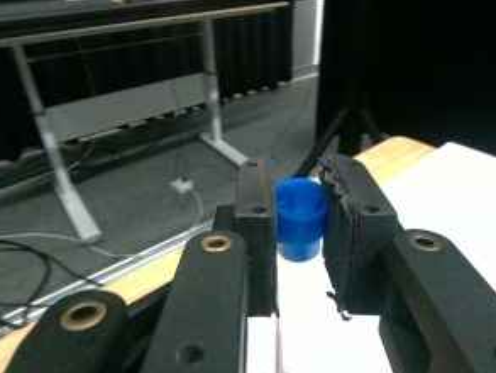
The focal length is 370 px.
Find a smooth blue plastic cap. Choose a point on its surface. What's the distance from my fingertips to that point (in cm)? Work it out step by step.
Where the fingertips would meet: at (295, 197), depth ≈ 11.4 cm
Smooth blue plastic cap: at (300, 194), depth ≈ 9.1 cm
Forward = object depth - fingertip depth = 9.1 - 11.4 = -2.3 cm
Right of the fingertips ≈ -0.1 cm
Down from the fingertips ≈ -0.2 cm
Total distance = √(forward² + right² + down²) = √((-2.3)² + (-0.1)² + (-0.2)²) = 2.3 cm
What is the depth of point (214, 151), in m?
1.904
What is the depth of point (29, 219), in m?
1.479
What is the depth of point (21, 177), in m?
1.729
